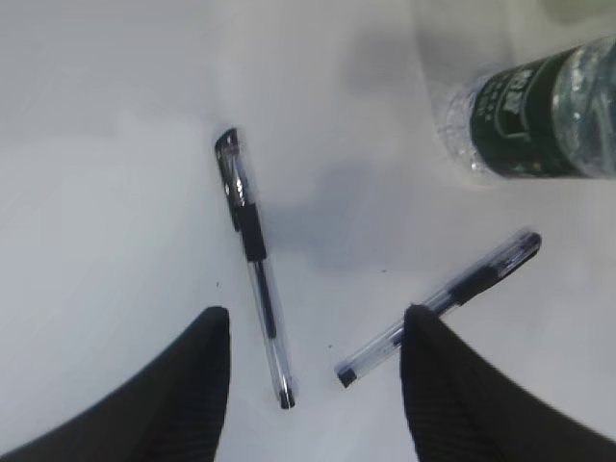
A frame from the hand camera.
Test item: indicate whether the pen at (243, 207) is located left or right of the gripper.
left

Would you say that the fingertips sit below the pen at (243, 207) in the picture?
yes

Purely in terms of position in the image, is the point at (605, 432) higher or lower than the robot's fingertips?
lower

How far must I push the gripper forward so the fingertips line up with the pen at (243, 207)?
12.2cm

